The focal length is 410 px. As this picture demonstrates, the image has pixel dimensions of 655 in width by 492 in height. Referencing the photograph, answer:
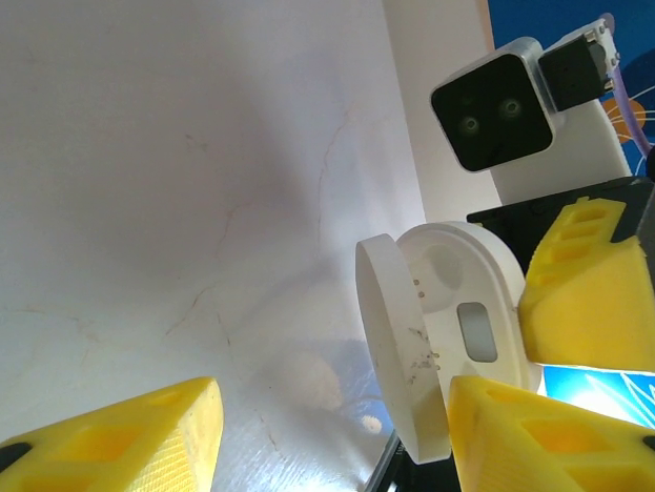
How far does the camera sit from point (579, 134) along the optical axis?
0.540ft

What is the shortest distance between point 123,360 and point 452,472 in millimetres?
346

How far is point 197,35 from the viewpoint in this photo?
0.804 feet

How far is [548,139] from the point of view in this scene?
0.526 ft

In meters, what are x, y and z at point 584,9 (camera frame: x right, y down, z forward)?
(0.335, -0.308, 0.533)

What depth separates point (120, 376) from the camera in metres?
0.181

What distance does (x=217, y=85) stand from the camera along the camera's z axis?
0.256 m

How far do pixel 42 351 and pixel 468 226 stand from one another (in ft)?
0.520

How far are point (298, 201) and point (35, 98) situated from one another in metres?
0.186

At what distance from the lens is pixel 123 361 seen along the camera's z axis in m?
0.183

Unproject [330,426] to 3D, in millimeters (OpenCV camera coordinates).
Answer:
(2, 142, 326)

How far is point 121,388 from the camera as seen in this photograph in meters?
0.180

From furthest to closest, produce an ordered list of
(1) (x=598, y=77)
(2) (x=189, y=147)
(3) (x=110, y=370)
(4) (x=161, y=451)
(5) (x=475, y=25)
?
(5) (x=475, y=25) > (2) (x=189, y=147) > (3) (x=110, y=370) > (1) (x=598, y=77) > (4) (x=161, y=451)

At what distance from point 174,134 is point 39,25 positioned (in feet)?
0.236

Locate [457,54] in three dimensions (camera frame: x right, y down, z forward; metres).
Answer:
(0.194, -0.285, 0.609)

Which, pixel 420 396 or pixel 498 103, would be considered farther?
pixel 498 103

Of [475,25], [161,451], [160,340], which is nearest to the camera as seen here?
[161,451]

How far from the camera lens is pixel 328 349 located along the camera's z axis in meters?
0.336

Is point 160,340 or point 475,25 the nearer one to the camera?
point 160,340

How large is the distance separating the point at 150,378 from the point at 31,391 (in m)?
0.051

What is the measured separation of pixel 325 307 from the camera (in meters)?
0.340

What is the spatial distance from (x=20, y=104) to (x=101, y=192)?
0.143ft

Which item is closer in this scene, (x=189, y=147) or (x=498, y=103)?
(x=498, y=103)
